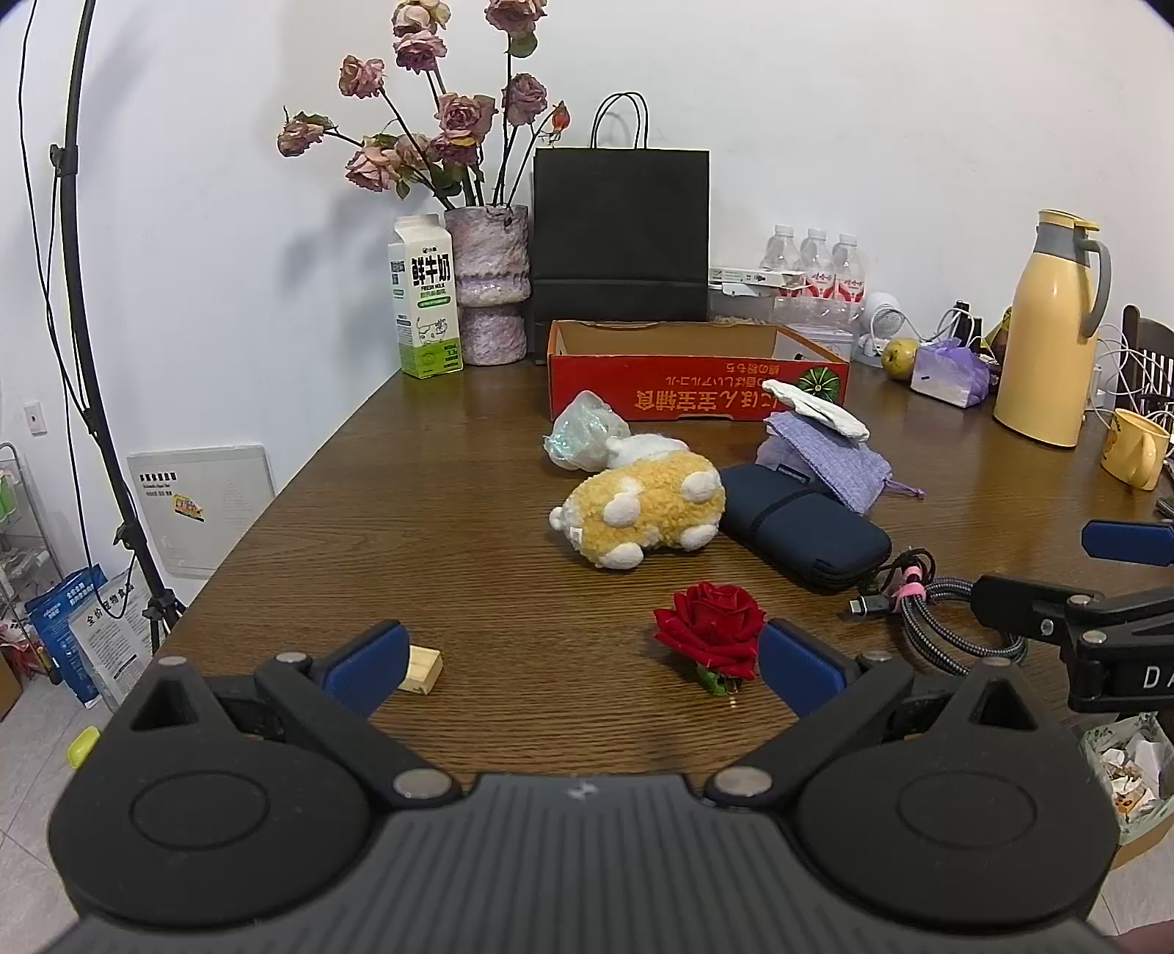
If this photo were cut into a left photo and a right photo, which one, right or left, would the navy pouch mostly be missing from?
[a] left [b] right
Answer: [a]
If the small pale block at (425, 664) is dragged toward the navy pouch, which side of the small pale block at (425, 664) trails, right or left?
[a] left [b] right
Answer: [a]
In a top-to-bottom list of what's in the photo, would the yellow-and-white plush toy be placed after the small pale block at (425, 664)?
[a] no [b] yes
Answer: [a]
